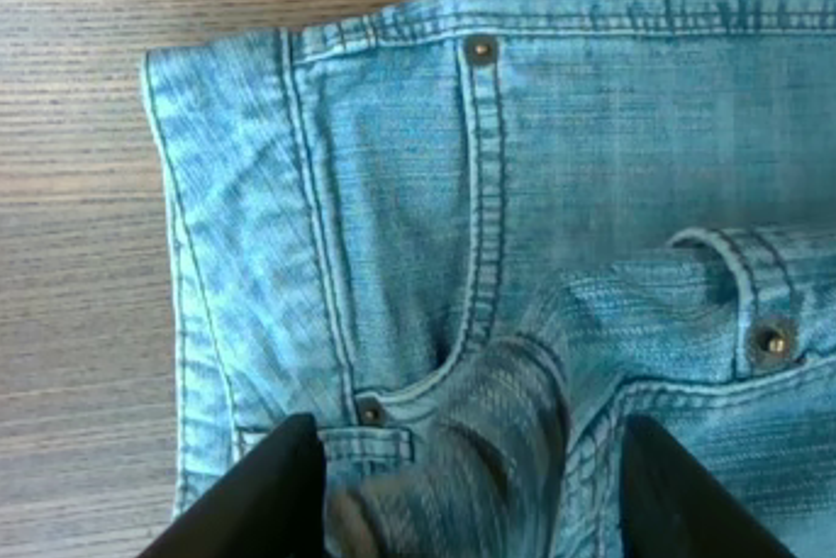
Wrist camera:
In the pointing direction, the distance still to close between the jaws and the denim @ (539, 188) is 5.2 in.
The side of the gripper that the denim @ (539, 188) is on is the right.
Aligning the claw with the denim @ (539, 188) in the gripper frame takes 0.7 in to the right and 1.2 in down.
